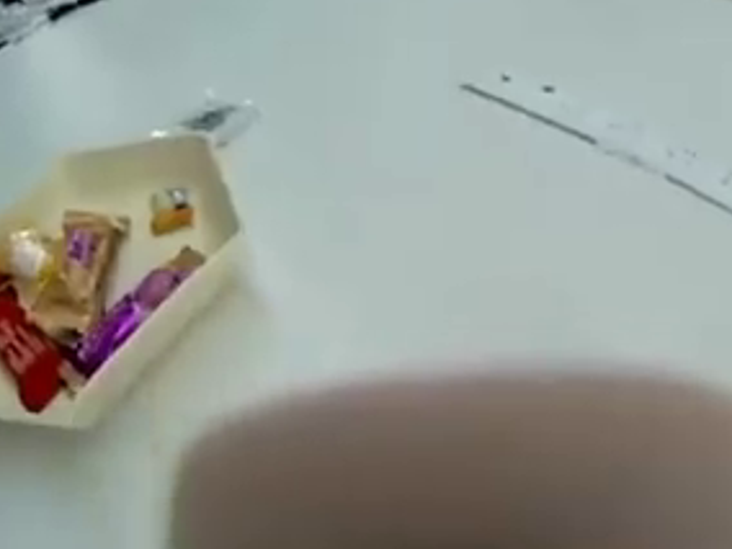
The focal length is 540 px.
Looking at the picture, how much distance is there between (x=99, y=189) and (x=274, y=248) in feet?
0.49

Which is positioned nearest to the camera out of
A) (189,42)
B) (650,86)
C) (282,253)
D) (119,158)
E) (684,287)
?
(684,287)

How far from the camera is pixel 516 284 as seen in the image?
23.9 centimetres

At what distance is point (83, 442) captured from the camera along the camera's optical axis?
20.8 centimetres

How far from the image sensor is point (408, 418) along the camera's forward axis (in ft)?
0.44

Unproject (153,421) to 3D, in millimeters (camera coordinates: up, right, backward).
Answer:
(-57, -91, -210)

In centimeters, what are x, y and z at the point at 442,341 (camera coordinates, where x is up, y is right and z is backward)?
(-2.7, 3.1, -22.1)

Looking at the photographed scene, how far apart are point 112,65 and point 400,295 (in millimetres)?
520

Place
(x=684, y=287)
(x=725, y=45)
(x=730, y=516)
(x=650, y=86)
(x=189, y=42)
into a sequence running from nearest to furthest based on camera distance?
(x=730, y=516), (x=684, y=287), (x=650, y=86), (x=725, y=45), (x=189, y=42)

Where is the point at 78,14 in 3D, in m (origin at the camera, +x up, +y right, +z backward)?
(0.512, -0.603, -0.894)

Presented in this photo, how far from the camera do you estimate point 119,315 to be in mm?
225

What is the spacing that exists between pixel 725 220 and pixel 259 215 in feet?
0.86

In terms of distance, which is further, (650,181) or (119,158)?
(119,158)

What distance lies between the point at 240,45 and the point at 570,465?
1.735 ft

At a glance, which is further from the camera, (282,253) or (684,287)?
(282,253)

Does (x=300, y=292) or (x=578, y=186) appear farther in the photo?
(x=578, y=186)

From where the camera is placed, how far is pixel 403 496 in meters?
0.11

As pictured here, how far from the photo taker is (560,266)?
24.4cm

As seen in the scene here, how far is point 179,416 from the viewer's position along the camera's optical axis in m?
0.21

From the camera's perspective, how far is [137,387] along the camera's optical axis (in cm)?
22.3

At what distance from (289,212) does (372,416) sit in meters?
0.18

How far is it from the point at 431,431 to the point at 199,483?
4.12 inches

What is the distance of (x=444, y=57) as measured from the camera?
43.8cm
